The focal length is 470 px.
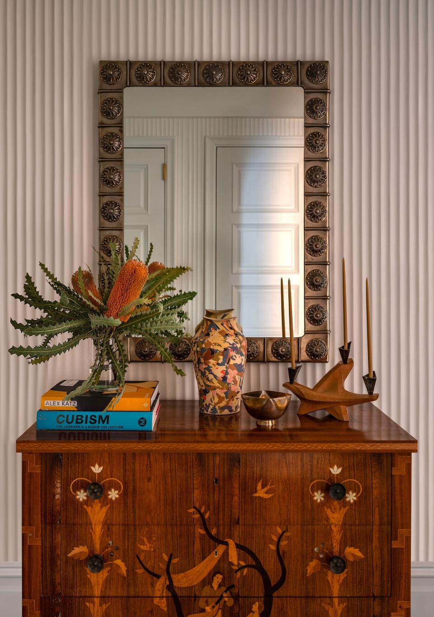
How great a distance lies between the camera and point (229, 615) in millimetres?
1240

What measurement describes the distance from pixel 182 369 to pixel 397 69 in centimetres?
133

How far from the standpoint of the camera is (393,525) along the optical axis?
1.22m

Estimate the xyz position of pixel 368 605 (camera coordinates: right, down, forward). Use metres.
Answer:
(0.40, 0.79, 1.24)

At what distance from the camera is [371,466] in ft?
4.06

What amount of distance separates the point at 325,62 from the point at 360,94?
0.56 feet

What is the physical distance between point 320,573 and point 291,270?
0.94 m

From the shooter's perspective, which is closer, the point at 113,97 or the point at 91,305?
the point at 91,305

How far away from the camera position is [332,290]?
1692 mm

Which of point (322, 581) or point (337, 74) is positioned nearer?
point (322, 581)

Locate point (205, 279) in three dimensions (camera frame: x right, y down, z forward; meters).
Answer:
(-0.04, -0.10, 1.66)

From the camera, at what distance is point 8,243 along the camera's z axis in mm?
1688

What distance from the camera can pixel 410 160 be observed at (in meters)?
1.69

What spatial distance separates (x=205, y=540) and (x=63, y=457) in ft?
1.42

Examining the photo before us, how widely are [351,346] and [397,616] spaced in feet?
2.68

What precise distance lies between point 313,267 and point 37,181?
1041 millimetres

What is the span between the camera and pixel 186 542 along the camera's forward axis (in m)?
1.23

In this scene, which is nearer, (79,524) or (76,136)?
(79,524)

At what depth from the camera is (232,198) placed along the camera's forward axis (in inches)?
65.0

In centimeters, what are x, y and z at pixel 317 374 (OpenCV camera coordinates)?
(36, 24, 169)

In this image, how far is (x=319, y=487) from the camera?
124cm
